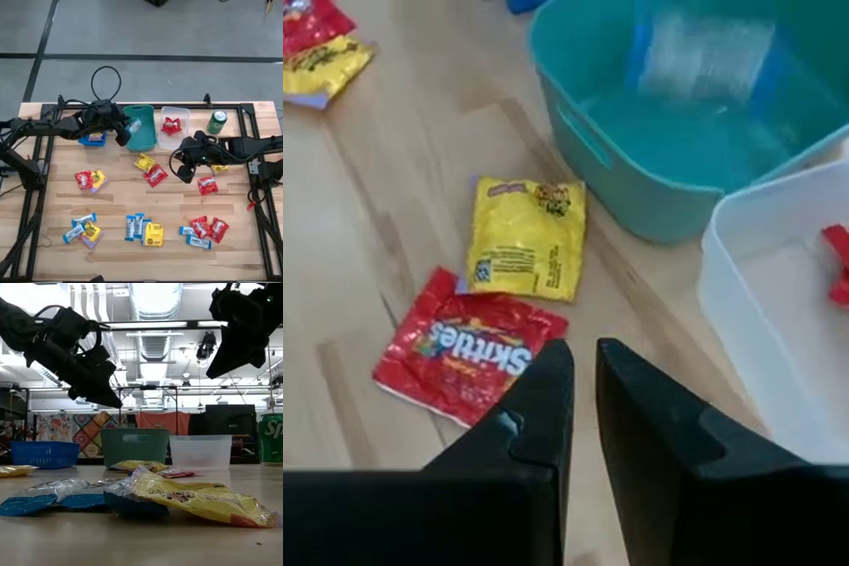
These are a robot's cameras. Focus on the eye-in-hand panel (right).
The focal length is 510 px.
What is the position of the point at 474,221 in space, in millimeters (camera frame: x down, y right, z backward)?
(-36, -53, -294)

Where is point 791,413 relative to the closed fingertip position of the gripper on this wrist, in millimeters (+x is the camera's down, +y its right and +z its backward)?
(37, 90, -112)

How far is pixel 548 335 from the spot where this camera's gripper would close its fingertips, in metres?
0.163

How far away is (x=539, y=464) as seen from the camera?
59mm

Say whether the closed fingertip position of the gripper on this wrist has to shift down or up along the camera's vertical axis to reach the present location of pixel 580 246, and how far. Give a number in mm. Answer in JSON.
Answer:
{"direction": "up", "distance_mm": 39}

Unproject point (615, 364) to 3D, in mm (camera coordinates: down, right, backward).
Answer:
(14, 9, -92)

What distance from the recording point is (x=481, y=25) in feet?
1.239

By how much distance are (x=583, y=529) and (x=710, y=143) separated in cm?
23.7

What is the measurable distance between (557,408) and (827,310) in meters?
0.254

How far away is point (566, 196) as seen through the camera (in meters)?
0.302

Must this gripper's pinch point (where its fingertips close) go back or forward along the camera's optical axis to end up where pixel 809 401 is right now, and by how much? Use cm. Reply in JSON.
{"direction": "forward", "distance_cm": 9.0}

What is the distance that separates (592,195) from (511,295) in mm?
81

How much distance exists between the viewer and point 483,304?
0.279 metres

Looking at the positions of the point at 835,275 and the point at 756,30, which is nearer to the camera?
the point at 835,275

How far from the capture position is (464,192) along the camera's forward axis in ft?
1.036

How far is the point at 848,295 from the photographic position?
0.276 meters

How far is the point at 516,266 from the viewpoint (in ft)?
0.901

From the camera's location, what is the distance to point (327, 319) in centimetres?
28.0

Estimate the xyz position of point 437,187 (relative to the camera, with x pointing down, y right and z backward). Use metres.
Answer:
(-0.059, -0.080, -0.317)

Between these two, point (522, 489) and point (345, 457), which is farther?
point (345, 457)

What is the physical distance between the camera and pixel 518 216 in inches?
11.27

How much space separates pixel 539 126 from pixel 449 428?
0.652 ft

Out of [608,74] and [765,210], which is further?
[608,74]

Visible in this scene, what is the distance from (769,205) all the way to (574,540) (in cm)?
18.5

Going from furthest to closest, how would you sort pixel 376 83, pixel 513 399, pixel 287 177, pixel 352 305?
1. pixel 376 83
2. pixel 287 177
3. pixel 352 305
4. pixel 513 399

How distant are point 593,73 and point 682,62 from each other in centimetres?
6.5

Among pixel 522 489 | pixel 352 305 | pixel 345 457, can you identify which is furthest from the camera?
pixel 352 305
